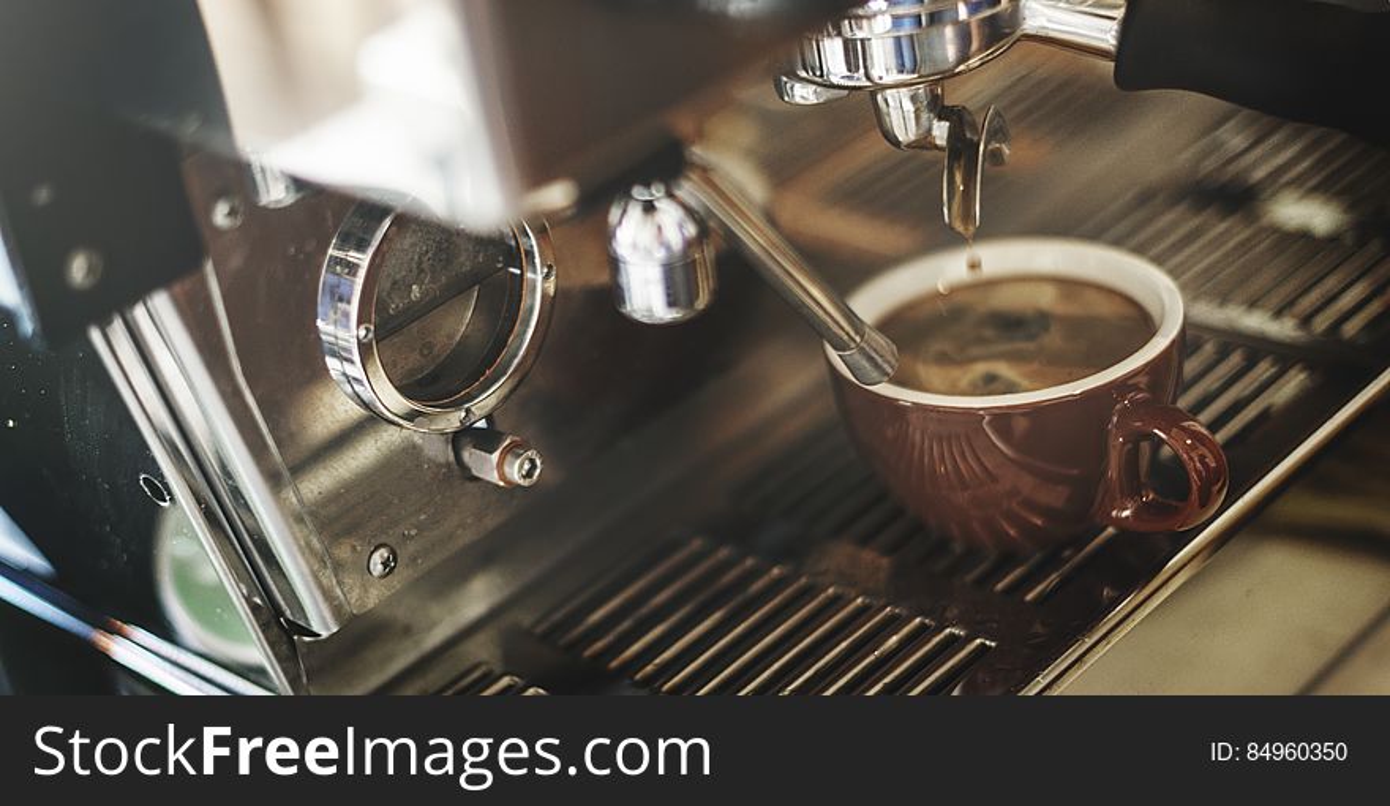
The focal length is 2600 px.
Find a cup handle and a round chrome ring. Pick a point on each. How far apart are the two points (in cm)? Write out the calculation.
Cup handle: at (1188, 451), depth ≈ 71.7 cm
Round chrome ring: at (359, 327), depth ≈ 66.5 cm
Offset across the image ≈ 22.4 cm
Depth offset = 71.7 − 66.5 = 5.2 cm
Total distance = √(offset across the image² + depth offset²) = √(22.4² + 5.2²) = 23.0 cm
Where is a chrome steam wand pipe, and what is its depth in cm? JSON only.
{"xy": [792, 275], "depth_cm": 70.4}
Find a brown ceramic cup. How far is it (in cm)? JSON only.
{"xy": [1041, 429], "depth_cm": 73.2}
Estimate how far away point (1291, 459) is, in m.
0.778
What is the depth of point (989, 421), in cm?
73.1
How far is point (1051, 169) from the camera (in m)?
0.900
